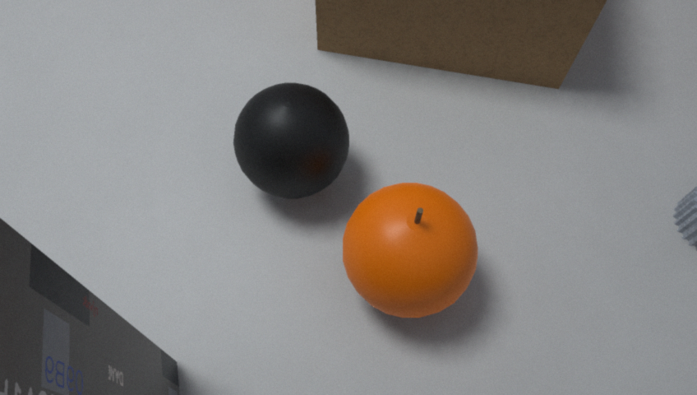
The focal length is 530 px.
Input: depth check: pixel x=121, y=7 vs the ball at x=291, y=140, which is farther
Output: Pixel x=121, y=7.
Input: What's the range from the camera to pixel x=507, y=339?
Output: 0.257 m.
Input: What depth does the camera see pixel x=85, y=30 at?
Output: 0.352 m.
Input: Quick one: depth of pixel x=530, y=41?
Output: 0.306 m.
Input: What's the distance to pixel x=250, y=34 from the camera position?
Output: 0.353 m.
